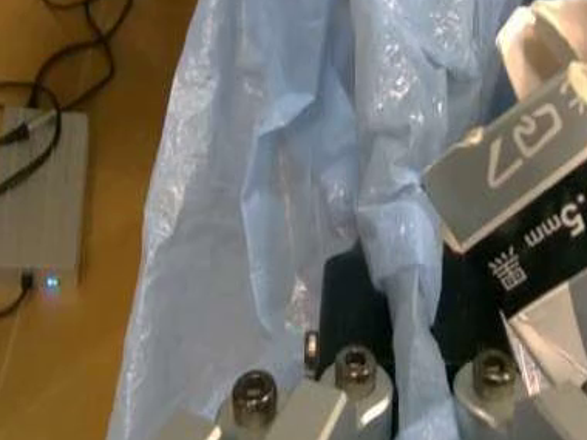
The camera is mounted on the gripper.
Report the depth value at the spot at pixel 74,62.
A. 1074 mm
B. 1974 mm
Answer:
A.
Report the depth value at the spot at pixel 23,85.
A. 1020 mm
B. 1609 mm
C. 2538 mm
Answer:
A.
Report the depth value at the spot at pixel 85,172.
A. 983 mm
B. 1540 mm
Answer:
A.
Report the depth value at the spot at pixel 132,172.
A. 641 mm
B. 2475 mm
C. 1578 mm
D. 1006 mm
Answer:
D.
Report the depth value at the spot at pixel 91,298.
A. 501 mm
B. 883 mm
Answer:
B.
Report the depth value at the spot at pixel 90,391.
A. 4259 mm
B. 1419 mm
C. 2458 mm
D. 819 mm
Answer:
D.
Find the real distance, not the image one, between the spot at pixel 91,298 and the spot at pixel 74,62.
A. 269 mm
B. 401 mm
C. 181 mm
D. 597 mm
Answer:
B.
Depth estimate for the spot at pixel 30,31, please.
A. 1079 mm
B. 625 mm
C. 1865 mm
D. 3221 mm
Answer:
A.
